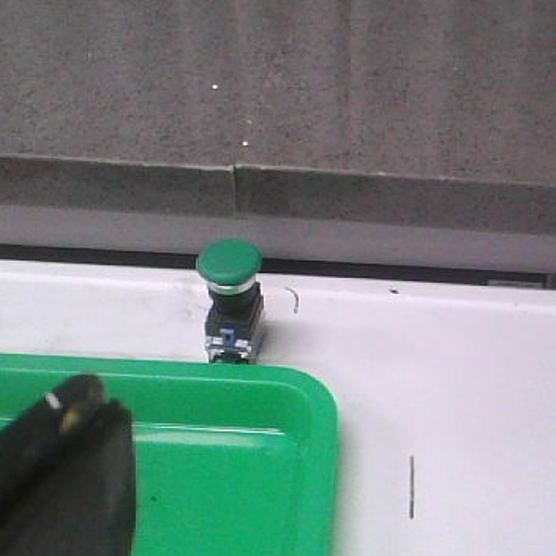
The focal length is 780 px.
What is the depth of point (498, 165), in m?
0.518
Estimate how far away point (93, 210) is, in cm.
53.3
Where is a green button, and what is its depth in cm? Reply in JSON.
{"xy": [228, 261], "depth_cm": 45.7}
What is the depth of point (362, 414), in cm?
46.4
